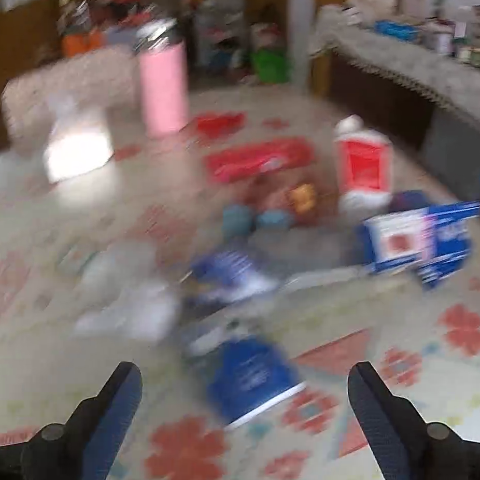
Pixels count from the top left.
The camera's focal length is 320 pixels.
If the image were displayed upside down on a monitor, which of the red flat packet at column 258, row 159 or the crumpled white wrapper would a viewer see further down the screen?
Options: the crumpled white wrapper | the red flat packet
the red flat packet
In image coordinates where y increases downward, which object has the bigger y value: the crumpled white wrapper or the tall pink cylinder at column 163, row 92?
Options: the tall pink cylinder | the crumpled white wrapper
the crumpled white wrapper
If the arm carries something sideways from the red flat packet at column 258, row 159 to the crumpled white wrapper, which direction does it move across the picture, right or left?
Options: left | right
left
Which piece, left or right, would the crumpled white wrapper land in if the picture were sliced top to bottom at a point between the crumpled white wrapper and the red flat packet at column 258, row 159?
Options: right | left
left
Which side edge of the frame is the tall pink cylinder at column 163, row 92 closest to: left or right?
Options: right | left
left
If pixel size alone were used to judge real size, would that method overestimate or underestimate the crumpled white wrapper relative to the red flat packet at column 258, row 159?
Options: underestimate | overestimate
overestimate
